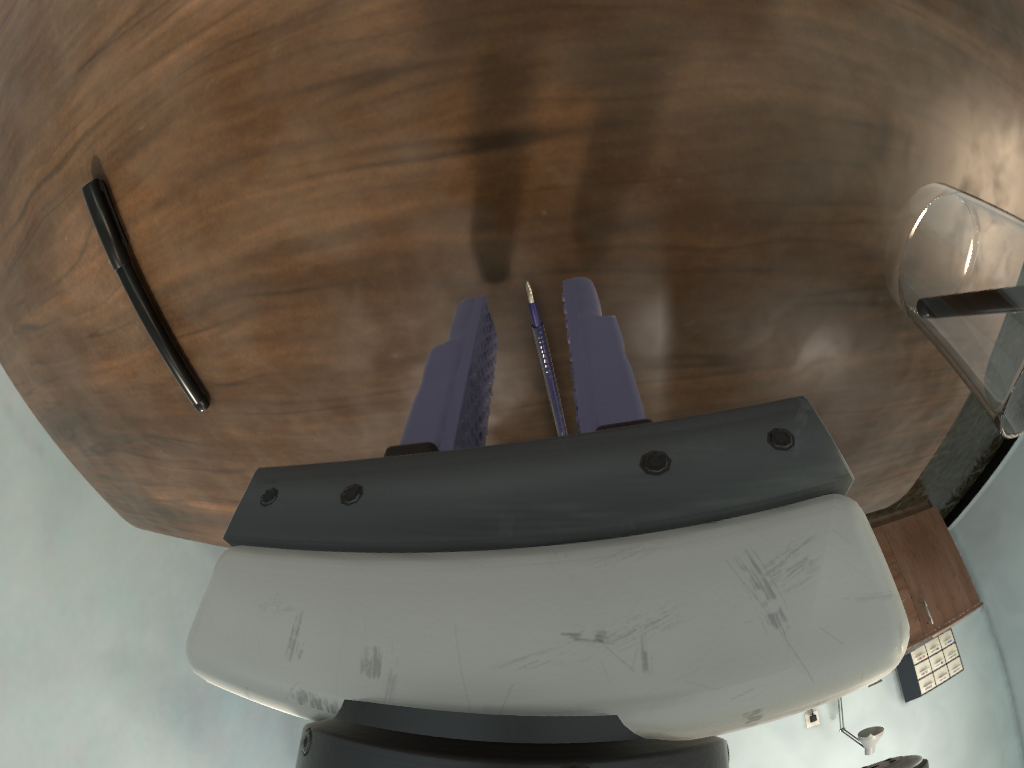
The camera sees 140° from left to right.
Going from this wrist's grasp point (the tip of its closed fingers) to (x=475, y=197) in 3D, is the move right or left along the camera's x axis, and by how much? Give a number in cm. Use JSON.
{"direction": "left", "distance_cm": 1.9}

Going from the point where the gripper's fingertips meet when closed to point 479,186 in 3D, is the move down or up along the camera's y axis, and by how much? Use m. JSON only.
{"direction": "up", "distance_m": 0.043}

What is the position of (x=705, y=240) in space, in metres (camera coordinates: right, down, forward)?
(0.074, -0.055, 0.143)

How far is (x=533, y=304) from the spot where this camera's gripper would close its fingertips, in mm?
12

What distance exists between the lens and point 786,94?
10.2 centimetres

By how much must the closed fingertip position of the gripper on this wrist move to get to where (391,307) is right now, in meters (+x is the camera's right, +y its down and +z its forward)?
(-0.057, -0.005, 0.018)

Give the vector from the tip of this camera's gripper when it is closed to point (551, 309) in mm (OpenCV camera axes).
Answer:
(10, -3, 16)

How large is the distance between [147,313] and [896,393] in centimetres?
43.6

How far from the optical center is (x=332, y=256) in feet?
0.504

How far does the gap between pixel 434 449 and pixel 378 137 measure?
4.37 inches

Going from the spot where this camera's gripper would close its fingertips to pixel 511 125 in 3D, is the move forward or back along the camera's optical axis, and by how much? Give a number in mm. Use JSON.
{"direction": "back", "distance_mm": 29}

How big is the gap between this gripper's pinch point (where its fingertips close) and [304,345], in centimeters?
11.0

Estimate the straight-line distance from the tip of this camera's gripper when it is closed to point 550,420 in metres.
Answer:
0.072

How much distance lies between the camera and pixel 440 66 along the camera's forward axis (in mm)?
108

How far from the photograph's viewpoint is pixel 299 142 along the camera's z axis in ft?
0.404

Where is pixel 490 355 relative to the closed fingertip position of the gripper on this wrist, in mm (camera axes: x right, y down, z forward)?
(-13, 17, -13)

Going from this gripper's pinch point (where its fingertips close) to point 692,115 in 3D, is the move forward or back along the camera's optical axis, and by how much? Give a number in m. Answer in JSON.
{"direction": "back", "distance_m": 0.037}

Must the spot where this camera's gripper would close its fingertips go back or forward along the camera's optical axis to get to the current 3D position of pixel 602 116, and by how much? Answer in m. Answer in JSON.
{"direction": "back", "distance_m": 0.033}

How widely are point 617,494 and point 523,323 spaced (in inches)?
4.82

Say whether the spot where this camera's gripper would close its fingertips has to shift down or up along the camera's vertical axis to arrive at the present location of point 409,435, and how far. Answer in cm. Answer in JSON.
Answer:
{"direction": "down", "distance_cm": 3.9}
